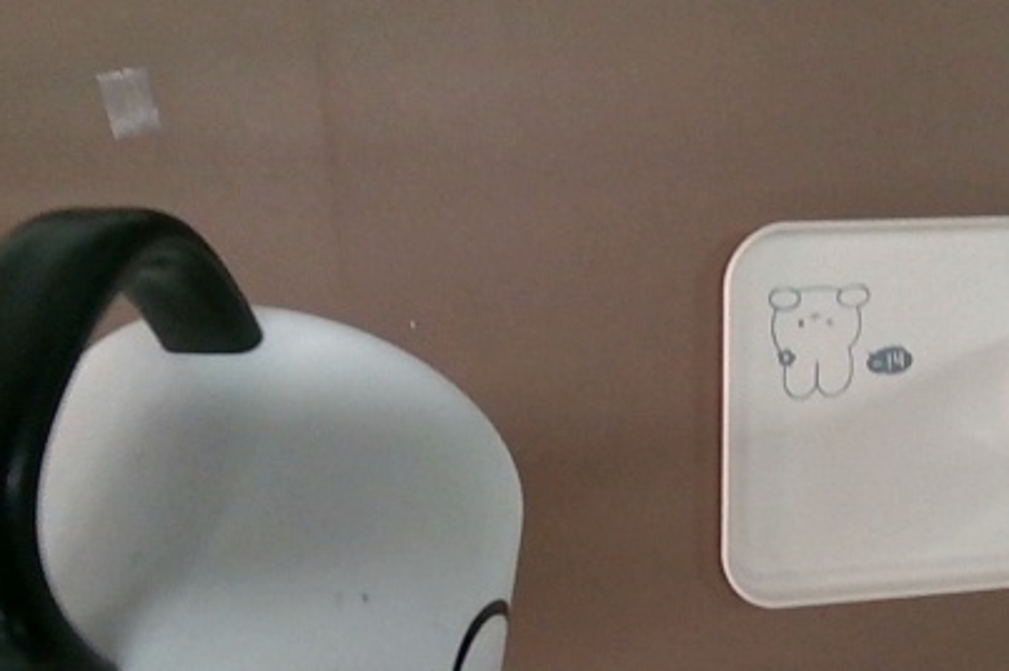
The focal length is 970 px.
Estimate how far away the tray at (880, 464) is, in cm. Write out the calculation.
Real size ≈ 22.0 cm
Edges: (967, 218), (978, 588)
Apparent size = √((978 − 967)² + (588 − 218)²) = 370 px
Depth = focal length × real size ÷ apparent size = 970 × 22.0 ÷ 370 = 57.7 cm
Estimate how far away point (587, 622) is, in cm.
56.5
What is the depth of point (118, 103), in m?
0.474
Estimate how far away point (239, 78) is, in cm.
47.9
